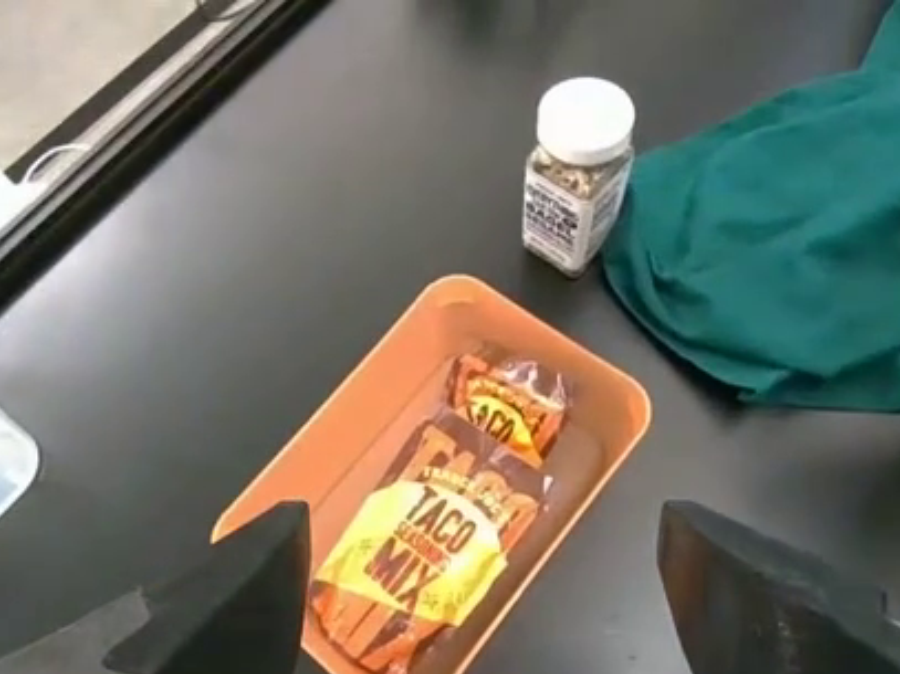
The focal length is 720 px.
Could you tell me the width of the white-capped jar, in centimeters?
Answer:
5.2
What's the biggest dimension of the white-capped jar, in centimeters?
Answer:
10.7
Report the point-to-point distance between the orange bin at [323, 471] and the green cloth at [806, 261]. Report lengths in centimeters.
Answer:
27.7
